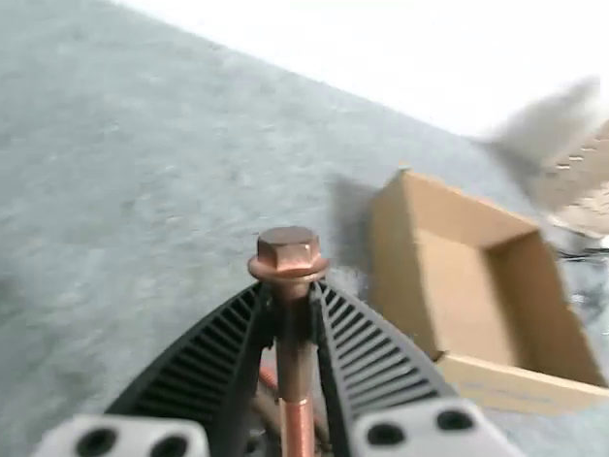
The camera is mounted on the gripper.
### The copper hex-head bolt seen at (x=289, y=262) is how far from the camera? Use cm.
10.9

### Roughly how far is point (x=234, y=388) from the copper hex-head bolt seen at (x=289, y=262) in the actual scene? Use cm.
3.4

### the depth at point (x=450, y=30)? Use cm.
42.0

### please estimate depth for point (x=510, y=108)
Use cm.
51.0

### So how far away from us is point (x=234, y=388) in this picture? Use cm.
8.8

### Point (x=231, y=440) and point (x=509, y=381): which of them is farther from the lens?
point (x=509, y=381)

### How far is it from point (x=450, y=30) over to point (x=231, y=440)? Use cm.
43.7

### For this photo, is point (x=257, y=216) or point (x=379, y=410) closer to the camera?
point (x=379, y=410)

